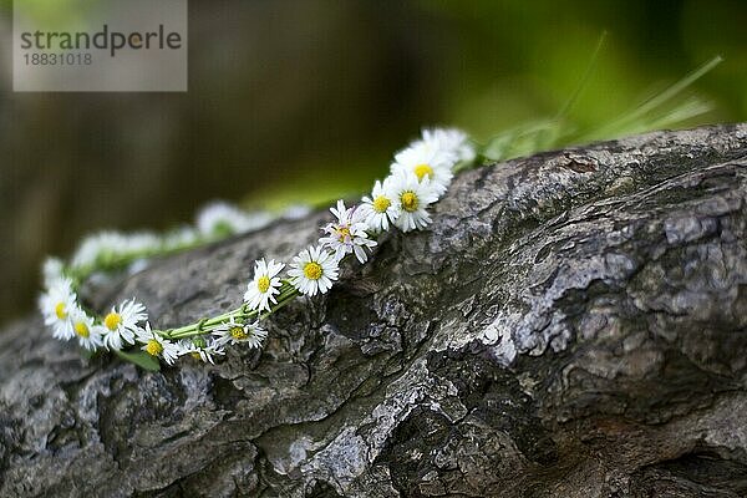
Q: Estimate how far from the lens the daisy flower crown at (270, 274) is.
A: 0.433 m.
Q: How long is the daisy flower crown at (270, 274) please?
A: 0.170 m.
